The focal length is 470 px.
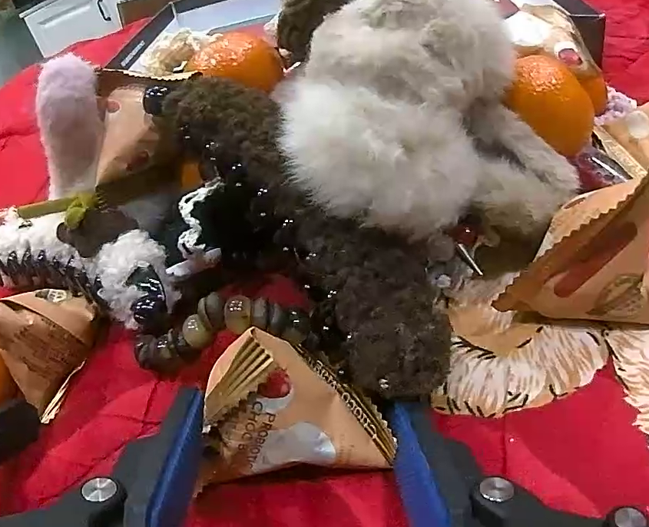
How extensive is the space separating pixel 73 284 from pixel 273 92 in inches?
4.15

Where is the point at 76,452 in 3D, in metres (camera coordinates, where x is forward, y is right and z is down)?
(0.134, -0.083, 0.064)

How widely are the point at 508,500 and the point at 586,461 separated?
0.049m

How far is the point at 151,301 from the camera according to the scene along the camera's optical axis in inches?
5.64

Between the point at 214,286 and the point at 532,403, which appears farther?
the point at 214,286

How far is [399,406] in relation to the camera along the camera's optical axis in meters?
0.104

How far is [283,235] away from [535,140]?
0.275 feet

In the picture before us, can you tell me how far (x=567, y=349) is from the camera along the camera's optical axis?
12.5cm

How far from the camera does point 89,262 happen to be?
15.3 cm

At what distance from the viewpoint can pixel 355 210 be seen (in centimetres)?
11.5

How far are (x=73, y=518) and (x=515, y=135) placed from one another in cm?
14.8

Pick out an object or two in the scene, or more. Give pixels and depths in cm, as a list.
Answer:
- brown triangular snack packet [296, 418]: 10.6 cm

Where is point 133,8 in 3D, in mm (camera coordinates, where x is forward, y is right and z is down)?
(634, -299, -412)

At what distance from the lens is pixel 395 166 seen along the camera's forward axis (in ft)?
0.356

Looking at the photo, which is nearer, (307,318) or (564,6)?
(307,318)

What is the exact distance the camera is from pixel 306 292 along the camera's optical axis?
0.425ft

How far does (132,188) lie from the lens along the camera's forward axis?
16.2cm
